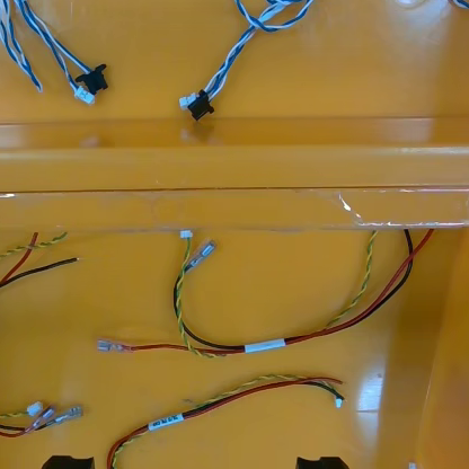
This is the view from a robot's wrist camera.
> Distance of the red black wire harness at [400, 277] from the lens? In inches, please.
9.5 inches
